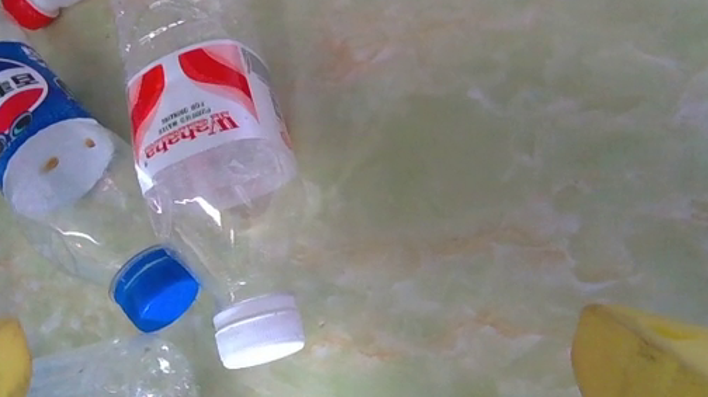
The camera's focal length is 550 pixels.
1. In the real world, how wide is the white cap, in centimetres? Use a full sentence.
The white cap has a width of 3.1 cm.
2. Measure the straight-line distance from the red-label bottle at x=204, y=140 to the white cap at x=259, y=330. Give it in centimetres. Use a full sentence.
A string stretched from the red-label bottle to the white cap would measure 7.1 cm.
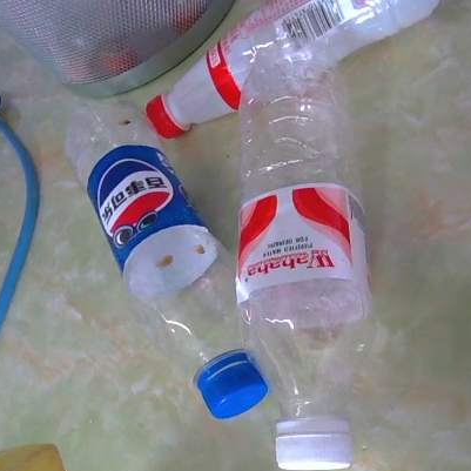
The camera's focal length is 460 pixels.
3. In the real world, how wide is the bottle, in centimetres? Use a full sentence.
The bottle has a width of 5.9 cm.
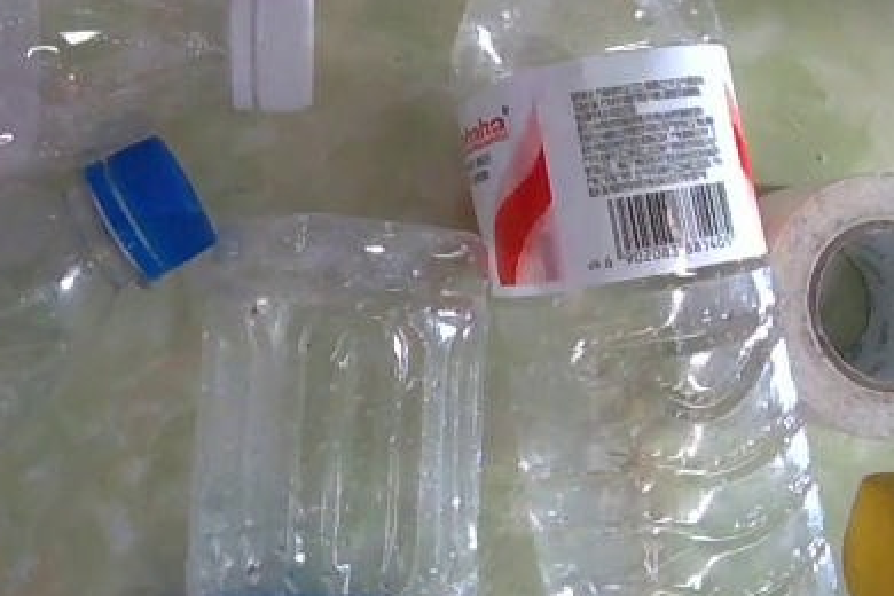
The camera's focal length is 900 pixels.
4. In the real world, how wide is the red-and-white label, in centimetres? Use a full sentence.
The red-and-white label has a width of 6.2 cm.
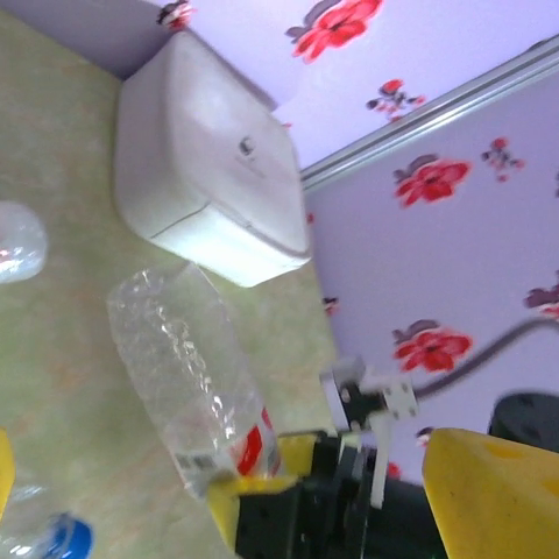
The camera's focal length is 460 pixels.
5. In the real world, how wide is the crushed bottle, in centimetres? Use a full sentence.
The crushed bottle has a width of 7.1 cm.
